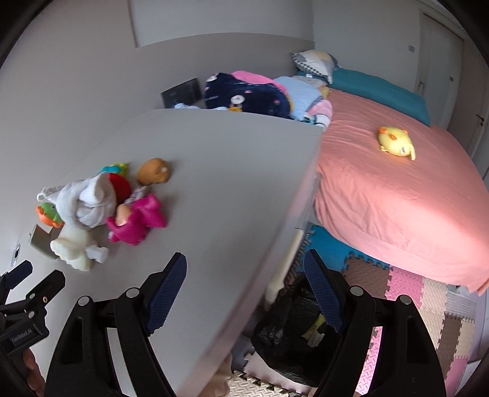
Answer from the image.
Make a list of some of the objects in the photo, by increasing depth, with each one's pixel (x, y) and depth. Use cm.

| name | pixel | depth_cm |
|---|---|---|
| pink plush doll | [131, 223] | 15.4 |
| brown toy | [156, 170] | 21.5 |
| dark blue blanket | [222, 89] | 53.7 |
| yellow plush toy | [396, 141] | 62.6 |
| black trash bag | [293, 338] | 62.7 |
| white cloth | [322, 120] | 76.2 |
| checkered pillow | [314, 62] | 120.4 |

